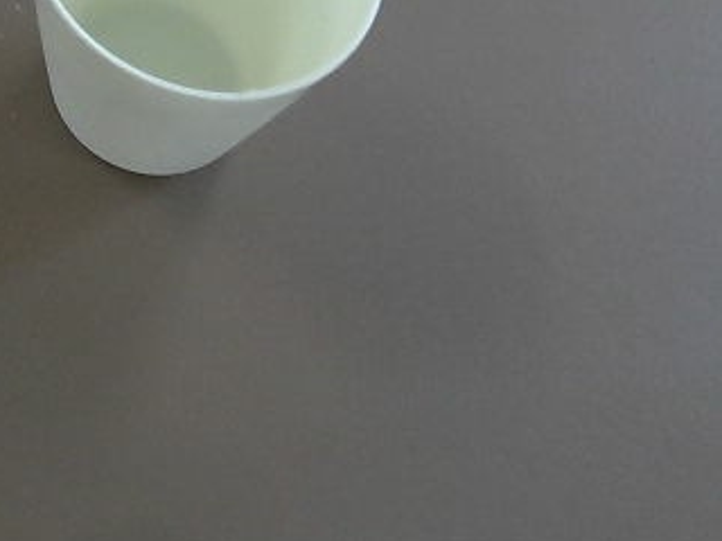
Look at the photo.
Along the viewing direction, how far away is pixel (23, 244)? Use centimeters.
22.4
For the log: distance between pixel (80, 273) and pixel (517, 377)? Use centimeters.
10.5
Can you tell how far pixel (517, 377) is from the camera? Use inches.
9.9
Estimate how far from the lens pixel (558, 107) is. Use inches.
10.7
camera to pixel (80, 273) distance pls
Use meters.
0.227
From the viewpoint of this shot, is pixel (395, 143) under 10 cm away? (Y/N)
N.
